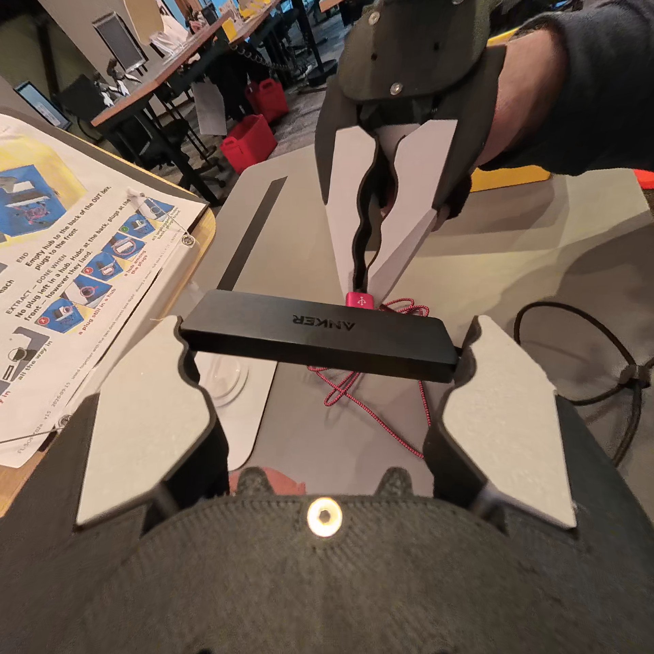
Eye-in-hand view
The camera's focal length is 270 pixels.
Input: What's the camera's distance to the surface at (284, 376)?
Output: ~37 cm
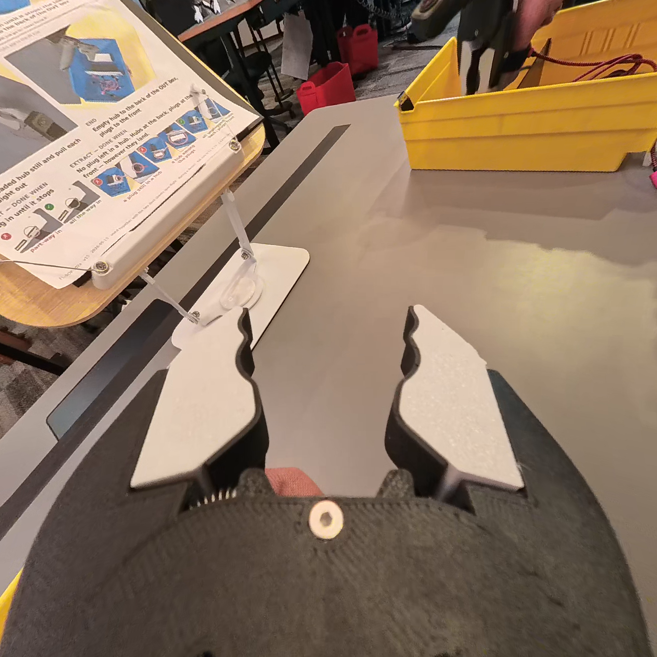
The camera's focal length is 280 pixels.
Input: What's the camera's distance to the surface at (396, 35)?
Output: ~315 cm
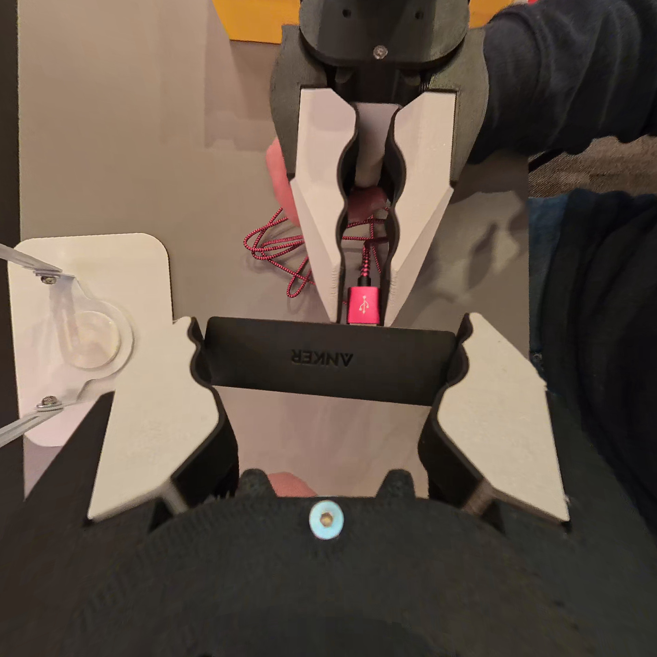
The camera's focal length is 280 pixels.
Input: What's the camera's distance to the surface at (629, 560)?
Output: ~5 cm
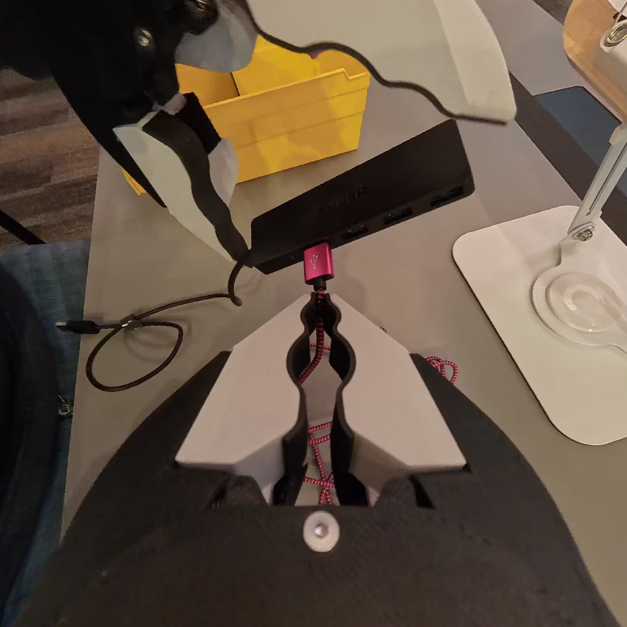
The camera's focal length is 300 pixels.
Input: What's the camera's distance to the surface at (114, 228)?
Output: ~39 cm
